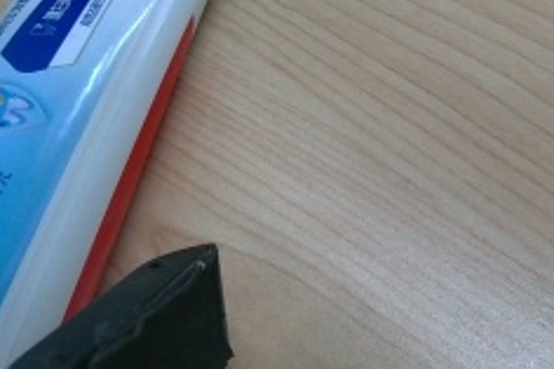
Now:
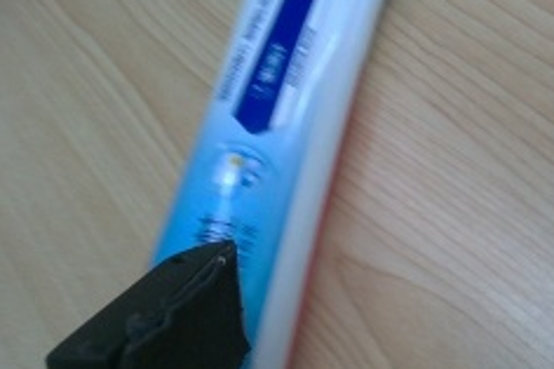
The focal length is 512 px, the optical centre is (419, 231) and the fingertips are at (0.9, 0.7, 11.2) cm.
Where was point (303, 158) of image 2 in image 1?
[94, 103]
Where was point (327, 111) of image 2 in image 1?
[135, 57]
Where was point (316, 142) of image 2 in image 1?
[117, 89]
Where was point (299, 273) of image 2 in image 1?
[79, 235]
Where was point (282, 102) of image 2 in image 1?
[68, 40]
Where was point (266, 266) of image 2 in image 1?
[22, 221]
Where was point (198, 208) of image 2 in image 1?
out of view
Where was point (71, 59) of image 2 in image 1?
out of view
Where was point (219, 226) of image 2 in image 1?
out of view
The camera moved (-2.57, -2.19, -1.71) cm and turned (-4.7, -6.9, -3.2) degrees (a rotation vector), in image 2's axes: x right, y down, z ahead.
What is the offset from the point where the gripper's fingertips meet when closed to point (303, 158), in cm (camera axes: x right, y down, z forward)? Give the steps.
In image 1: (94, 103)
Lens distortion: small
With the camera's turn undone = (94, 103) rotated by (4.7, 6.9, 3.2) degrees = (176, 52)
Parallax in x = 176 − 303 = -127 px
Pixels from centre = 176 − 419 = -243 px
Depth = (focal length × move right − pixels from centre × move ahead) ÷ parallax = (512 × (-2.57) − (-243) × (-1.71)) ÷ (-127) = (-1315.84 − 415.53) ÷ (-127) = -1731.37 ÷ (-127) = 13.6 cm
Right of the camera = (x − centre x) × depth ÷ focal length = (303 − 419) × 13.6 ÷ 512 = -3.1 cm
Down from the camera = (y − centre y) × depth ÷ focal length = (158 − 231) × 13.6 ÷ 512 = -1.9 cm
From the fingertips = (right, down, depth) − fingertips = (-3.1, -1.9, 13.6) − (0.9, 0.7, 11.2) = (-4.0, -2.6, 2.4) cm
Between the fingers? no
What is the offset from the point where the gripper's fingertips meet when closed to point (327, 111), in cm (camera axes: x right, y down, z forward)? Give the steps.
In image 1: (135, 57)
Lens distortion: small
With the camera's turn undone = (135, 57) rotated by (4.7, 6.9, 3.2) degrees = (214, 6)
Parallax in x = 214 − 327 = -113 px
Pixels from centre = 214 − 419 = -205 px
Depth = (focal length × move right − pixels from centre × move ahead) ÷ parallax = (512 × (-2.57) − (-205) × (-1.71)) ÷ (-113) = (-1315.84 − 350.55) ÷ (-113) = -1666.39 ÷ (-113) = 14.7 cm
Right of the camera = (x − centre x) × depth ÷ focal length = (327 − 419) × 14.7 ÷ 512 = -2.6 cm
Down from the camera = (y − centre y) × depth ÷ focal length = (111 − 231) × 14.7 ÷ 512 = -3.4 cm
From the fingertips = (right, down, depth) − fingertips = (-2.6, -3.4, 14.7) − (0.9, 0.7, 11.2) = (-3.5, -4.1, 3.5) cm
Between the fingers? no
